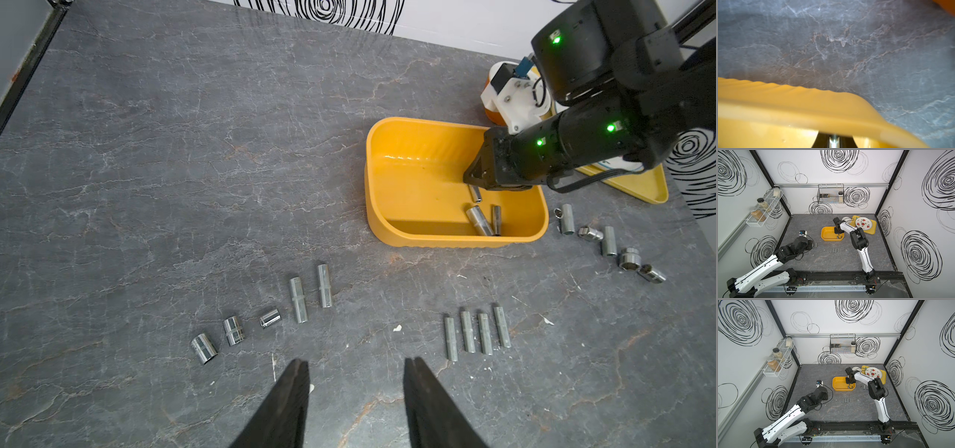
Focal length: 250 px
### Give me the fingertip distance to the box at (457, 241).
around 0.242 m

